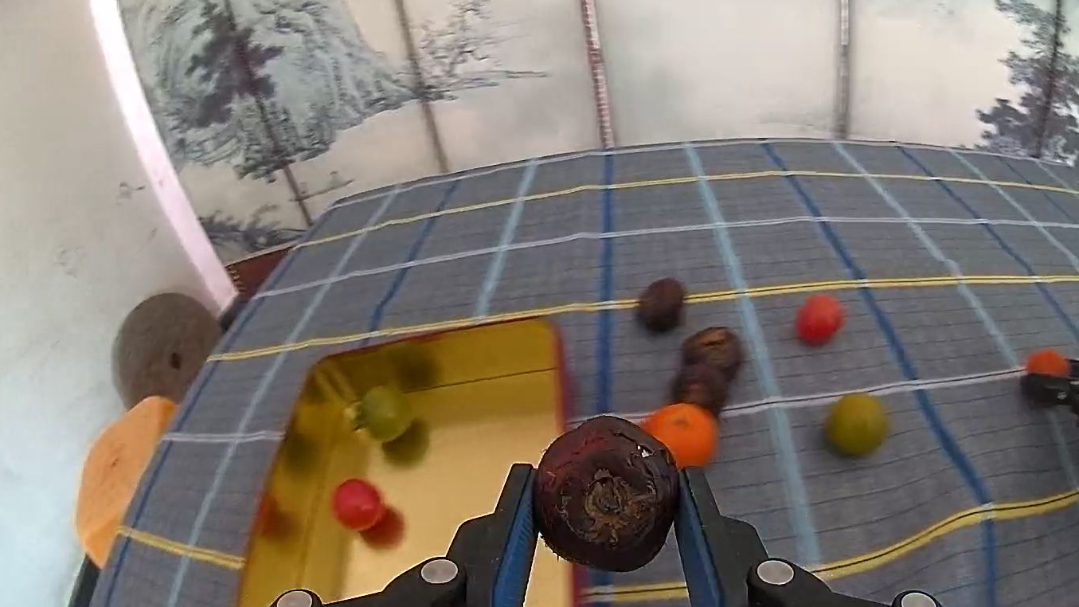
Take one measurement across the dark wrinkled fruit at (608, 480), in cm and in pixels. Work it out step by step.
True span ~ 3.4 cm
Endpoints: (583, 564), (627, 421)
Apparent span = sqrt((627 - 583)**2 + (564 - 421)**2) = 150 px
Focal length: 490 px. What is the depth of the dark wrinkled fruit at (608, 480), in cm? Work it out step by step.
Depth = focal length * true span / apparent span = 490 * 3.4 / 150 = 11.1 cm
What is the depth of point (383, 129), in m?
1.082
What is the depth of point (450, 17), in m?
0.848
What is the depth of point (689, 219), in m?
0.455
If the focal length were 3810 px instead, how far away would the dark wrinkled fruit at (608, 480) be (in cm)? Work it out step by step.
Depth = focal length * true span / apparent span = 3810 * 3.4 / 150 = 86.4 cm
